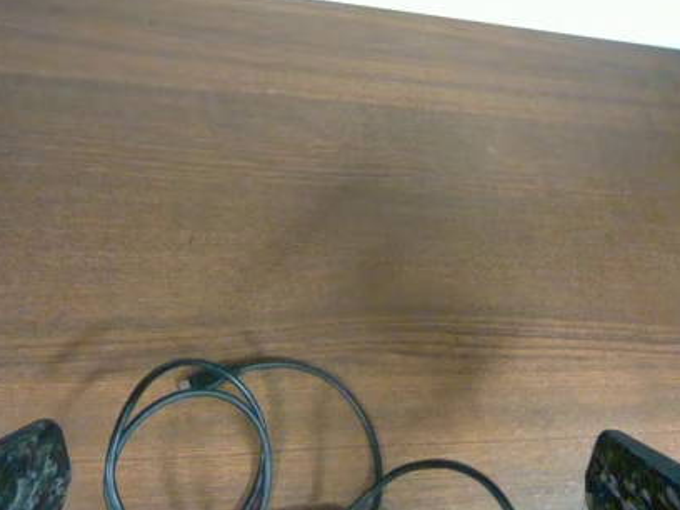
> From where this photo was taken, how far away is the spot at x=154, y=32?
About 54.1 centimetres.
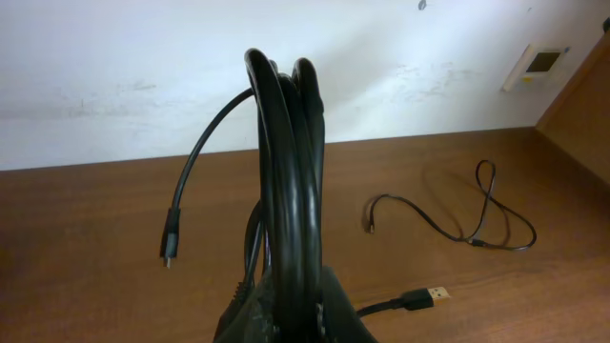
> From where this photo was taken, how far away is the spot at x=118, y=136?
About 61.5 centimetres.
